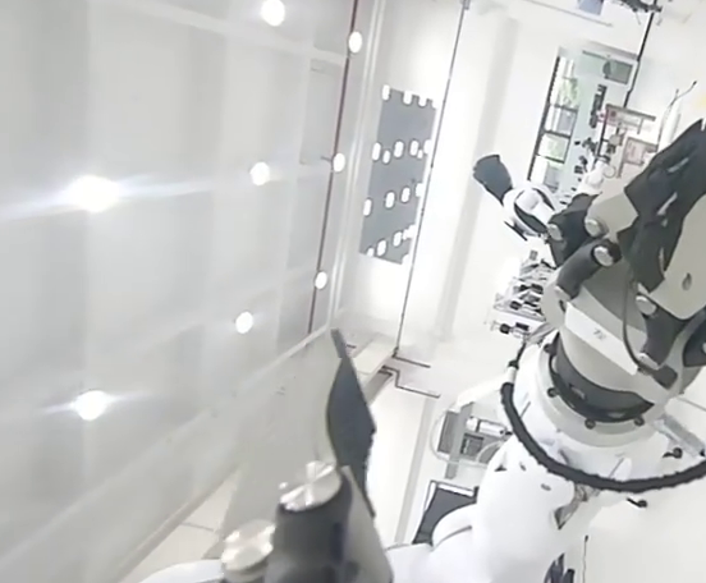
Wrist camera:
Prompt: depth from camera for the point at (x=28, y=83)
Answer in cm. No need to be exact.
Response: around 501 cm

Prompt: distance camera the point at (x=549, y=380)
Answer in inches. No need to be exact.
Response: around 10 in

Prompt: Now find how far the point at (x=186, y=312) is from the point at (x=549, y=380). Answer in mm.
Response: around 6456 mm

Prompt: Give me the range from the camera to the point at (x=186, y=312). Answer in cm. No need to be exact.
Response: around 653 cm

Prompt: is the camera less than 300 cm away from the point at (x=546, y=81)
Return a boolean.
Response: false

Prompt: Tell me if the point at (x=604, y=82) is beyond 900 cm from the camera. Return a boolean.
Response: false

